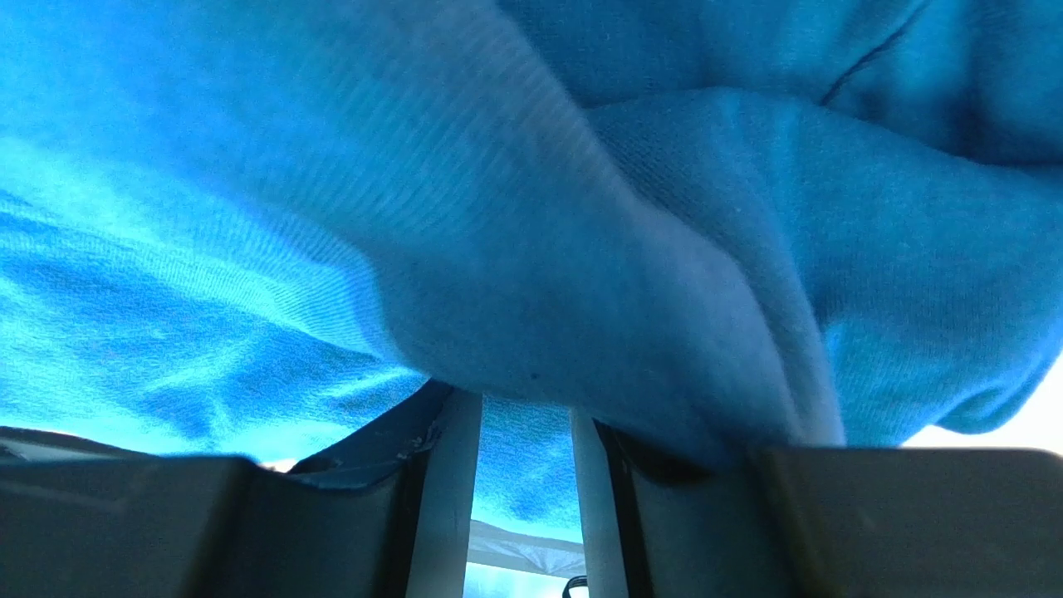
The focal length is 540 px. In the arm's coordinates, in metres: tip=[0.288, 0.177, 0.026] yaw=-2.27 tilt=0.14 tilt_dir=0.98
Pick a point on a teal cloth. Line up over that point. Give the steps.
Teal cloth: at (524, 224)
Where the gripper would land: (522, 358)
Offset right in the picture ~ 0.004 m
Offset up in the picture ~ 0.067 m
Picture right, in the arm's axes = (cos(yaw), sin(yaw)) = (cos(-2.27), sin(-2.27)) = (-0.644, -0.765)
Picture up, in the arm's axes = (-sin(yaw), cos(yaw)) = (0.765, -0.644)
Move = offset right * picture right + offset up * picture up = 0.004 * (-0.644, -0.765) + 0.067 * (0.765, -0.644) = (0.049, -0.046) m
Target = tip + move = (0.288, 0.177) + (0.049, -0.046) = (0.337, 0.131) m
Distance to move = sqrt(0.049**2 + (-0.046)**2) = 0.067 m
Lined up already (within 0.02 m)? 0.067 >= 0.02, so no
